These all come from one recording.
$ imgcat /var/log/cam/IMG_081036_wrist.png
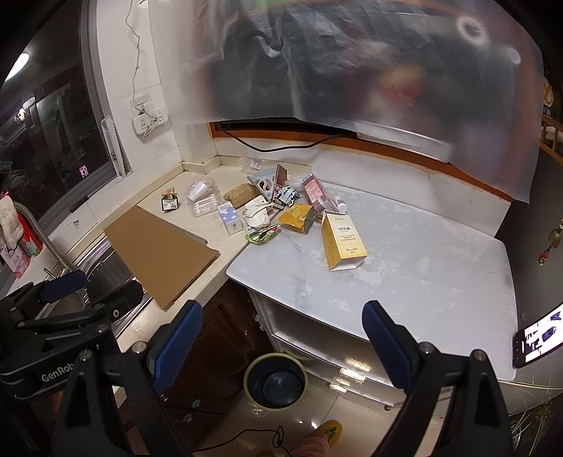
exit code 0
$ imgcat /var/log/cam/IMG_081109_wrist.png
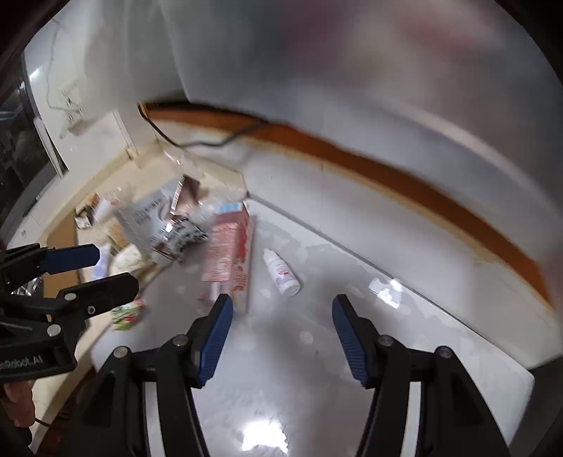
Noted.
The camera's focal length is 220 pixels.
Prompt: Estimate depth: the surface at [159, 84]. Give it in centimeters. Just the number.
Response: 20.2

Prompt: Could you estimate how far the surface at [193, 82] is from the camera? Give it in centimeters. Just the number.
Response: 16.7

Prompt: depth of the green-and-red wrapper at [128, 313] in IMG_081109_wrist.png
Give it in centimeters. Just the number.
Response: 22.7

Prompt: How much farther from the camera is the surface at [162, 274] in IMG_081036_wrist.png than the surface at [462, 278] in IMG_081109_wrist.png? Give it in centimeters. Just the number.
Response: 24.3

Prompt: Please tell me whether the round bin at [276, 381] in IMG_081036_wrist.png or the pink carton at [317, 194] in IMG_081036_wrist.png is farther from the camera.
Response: round bin

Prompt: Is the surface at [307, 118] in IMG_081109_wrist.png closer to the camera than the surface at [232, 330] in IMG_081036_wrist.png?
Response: yes

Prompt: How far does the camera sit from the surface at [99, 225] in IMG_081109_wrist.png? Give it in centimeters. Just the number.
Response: 38.3

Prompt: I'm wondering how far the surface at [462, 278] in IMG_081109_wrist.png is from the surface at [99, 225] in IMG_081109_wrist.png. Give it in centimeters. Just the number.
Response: 67.4

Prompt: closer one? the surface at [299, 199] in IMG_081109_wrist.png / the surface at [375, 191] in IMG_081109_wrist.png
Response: surface at [375, 191] in IMG_081109_wrist.png

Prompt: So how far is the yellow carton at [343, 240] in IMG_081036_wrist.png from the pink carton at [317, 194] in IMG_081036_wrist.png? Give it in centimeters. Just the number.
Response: 14.7

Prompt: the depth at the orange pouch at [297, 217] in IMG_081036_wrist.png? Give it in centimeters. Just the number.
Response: 45.2

